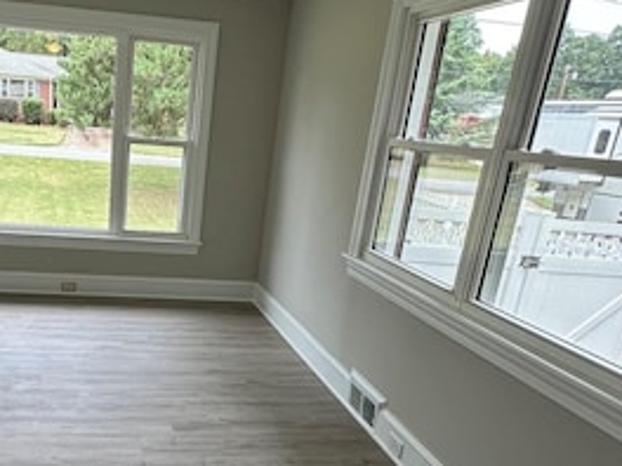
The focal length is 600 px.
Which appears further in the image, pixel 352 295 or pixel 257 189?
pixel 257 189

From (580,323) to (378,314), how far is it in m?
1.25

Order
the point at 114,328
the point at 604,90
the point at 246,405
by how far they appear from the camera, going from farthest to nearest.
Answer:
the point at 114,328
the point at 246,405
the point at 604,90

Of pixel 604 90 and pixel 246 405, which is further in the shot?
pixel 246 405

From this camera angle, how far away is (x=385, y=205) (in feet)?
12.0

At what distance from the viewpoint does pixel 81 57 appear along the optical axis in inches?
185

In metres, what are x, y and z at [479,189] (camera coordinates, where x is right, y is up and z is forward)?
(0.66, 0.15, 2.86)

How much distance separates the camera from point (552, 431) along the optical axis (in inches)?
89.7

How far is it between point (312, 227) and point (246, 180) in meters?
1.10

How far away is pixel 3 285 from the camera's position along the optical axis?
182 inches

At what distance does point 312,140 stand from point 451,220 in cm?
170

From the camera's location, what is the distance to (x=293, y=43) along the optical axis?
5.07 metres

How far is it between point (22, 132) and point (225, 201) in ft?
5.84

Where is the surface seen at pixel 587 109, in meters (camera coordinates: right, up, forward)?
(0.91, 0.40, 2.50)

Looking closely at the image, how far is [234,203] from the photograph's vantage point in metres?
5.31

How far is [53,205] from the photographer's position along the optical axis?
479 centimetres

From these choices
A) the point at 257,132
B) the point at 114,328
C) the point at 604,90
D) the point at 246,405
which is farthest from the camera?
the point at 257,132

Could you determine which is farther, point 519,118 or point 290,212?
point 290,212

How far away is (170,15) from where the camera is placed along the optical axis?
191 inches

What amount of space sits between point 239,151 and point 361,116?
158 centimetres

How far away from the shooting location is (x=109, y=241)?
4.94m

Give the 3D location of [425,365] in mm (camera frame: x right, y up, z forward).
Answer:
(510, -656, 3001)

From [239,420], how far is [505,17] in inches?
88.5
